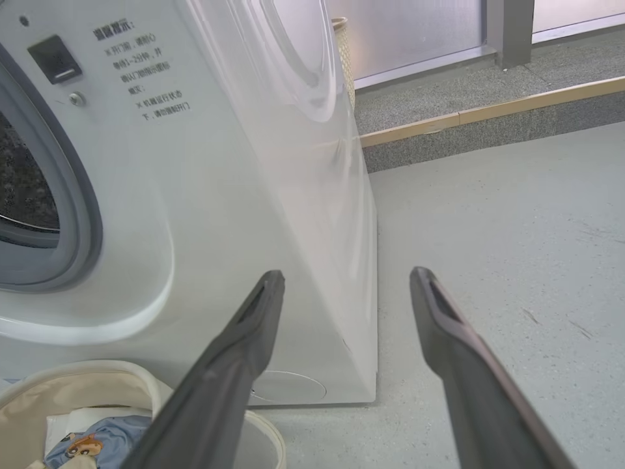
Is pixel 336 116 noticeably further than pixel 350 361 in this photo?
Yes

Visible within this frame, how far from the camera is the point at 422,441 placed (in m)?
0.39

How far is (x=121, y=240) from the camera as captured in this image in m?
0.29

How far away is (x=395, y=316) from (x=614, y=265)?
0.37 metres

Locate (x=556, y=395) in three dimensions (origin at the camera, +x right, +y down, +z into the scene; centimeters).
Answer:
(31.1, 20.7, 37.3)

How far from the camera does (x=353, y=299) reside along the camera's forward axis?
384 millimetres

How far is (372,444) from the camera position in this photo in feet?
1.34

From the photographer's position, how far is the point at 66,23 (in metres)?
0.16

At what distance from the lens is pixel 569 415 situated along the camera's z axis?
352 millimetres

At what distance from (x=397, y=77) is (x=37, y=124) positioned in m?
0.99

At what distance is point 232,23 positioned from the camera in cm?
18.9

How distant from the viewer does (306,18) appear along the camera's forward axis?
0.36 metres

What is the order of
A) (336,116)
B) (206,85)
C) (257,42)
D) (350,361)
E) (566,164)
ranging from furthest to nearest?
(566,164), (336,116), (350,361), (257,42), (206,85)

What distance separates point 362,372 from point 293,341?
10.8 cm

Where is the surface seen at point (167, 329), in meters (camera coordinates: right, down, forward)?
(-0.149, 0.099, 0.345)

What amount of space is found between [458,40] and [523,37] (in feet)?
0.69

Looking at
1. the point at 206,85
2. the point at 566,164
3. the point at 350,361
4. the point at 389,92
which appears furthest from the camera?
the point at 389,92

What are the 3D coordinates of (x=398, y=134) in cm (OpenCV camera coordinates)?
(22.3, -26.2, 82.3)

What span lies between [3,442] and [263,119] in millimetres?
523

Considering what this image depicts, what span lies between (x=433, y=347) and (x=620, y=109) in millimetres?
1011

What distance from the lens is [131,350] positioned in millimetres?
389

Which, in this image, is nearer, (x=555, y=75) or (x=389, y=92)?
(x=555, y=75)

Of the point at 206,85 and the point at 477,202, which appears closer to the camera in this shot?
the point at 206,85
